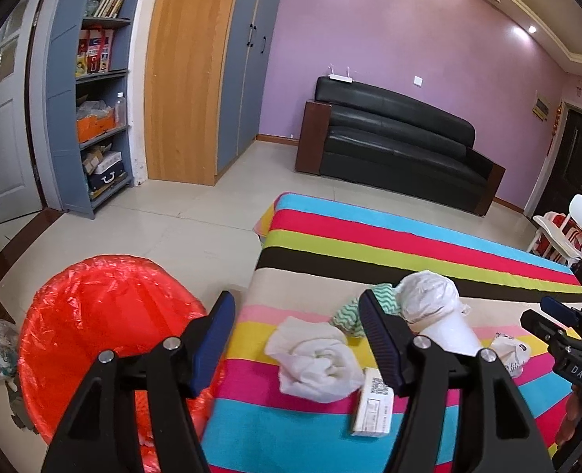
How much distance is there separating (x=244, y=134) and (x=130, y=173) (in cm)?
93.6

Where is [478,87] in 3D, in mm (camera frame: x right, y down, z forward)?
(2010, -1613, 1636)

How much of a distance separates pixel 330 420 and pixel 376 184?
1.75m

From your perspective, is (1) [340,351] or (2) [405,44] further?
(2) [405,44]

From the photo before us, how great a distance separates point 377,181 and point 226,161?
3.570 ft

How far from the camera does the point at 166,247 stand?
0.92 m

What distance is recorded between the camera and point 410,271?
339mm

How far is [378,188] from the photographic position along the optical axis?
1745 mm

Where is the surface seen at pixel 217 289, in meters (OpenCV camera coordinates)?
(-0.252, 0.181, 0.795)

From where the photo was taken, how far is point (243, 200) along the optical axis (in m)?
1.31

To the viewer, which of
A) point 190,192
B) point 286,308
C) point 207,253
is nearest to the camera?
point 286,308

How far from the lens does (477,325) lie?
259mm

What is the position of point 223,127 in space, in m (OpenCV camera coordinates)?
(-0.395, -0.635, 1.273)

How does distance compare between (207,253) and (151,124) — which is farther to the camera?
(151,124)

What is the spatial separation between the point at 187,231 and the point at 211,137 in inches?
22.09

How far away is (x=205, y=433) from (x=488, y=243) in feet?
2.19

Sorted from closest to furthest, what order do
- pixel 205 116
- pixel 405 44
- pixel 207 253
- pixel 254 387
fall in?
pixel 254 387 → pixel 207 253 → pixel 205 116 → pixel 405 44

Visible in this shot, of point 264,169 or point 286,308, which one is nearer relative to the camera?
point 286,308

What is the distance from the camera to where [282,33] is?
5.559 feet

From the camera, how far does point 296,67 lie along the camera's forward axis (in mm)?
1895

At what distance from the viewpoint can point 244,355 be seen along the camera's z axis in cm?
20.6

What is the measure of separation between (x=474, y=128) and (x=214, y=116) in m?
2.63

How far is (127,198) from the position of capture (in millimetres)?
1162
